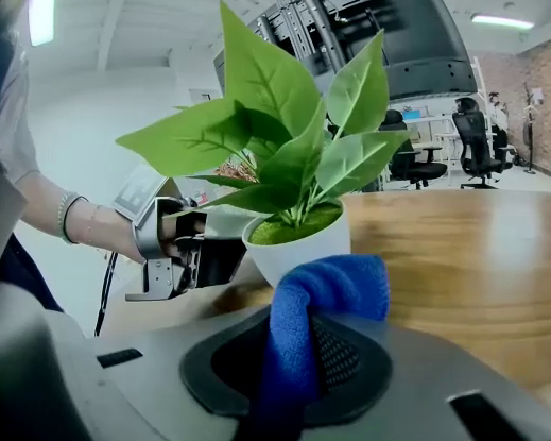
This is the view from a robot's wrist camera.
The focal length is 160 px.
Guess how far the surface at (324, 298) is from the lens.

Estimated at 94 millimetres.

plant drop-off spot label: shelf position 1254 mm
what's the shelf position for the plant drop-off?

1254 mm

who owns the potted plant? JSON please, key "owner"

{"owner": null, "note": "can't tell from the photo"}

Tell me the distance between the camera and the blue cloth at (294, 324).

I'd estimate 82 millimetres.

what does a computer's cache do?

It keeps recently or often used data close by so it can be accessed faster.

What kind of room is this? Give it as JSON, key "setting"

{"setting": "indoor office or workshop space"}

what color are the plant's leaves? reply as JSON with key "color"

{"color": "green"}

